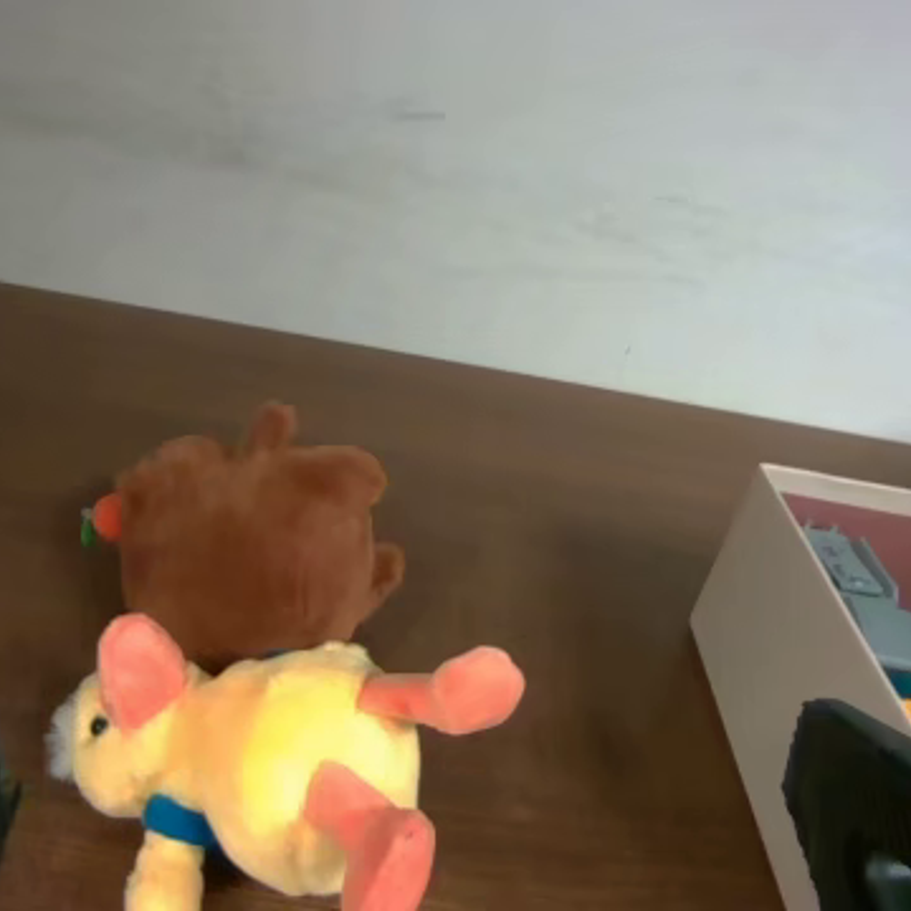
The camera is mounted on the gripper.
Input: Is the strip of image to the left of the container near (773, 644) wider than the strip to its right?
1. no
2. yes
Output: 2
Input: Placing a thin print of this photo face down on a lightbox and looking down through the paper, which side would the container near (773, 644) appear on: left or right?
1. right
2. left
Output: 2
